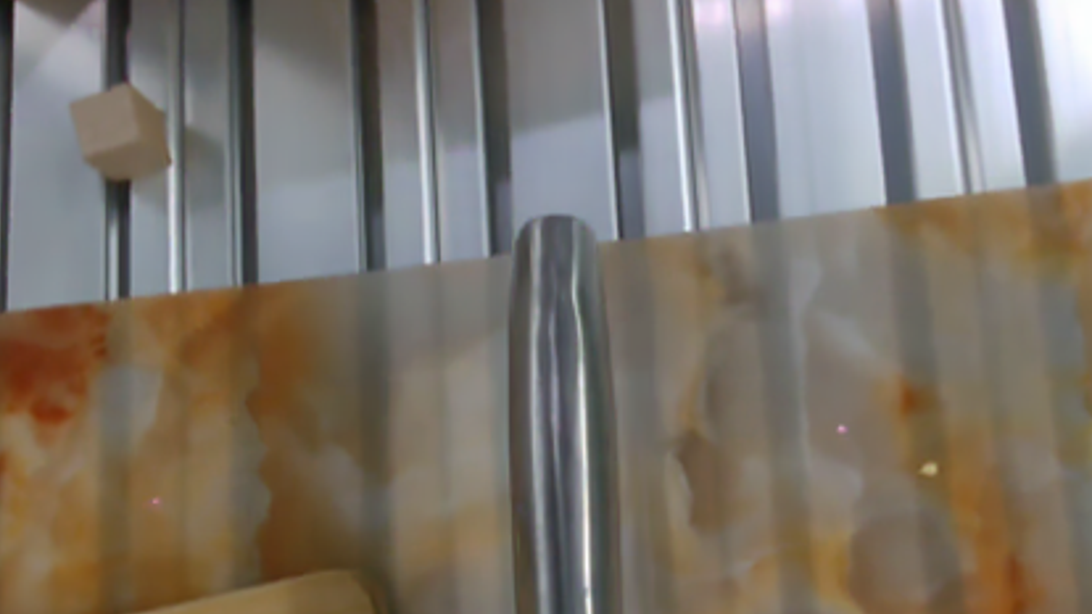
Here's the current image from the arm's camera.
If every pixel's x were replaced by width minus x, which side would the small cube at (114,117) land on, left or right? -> right
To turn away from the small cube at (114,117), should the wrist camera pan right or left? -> right
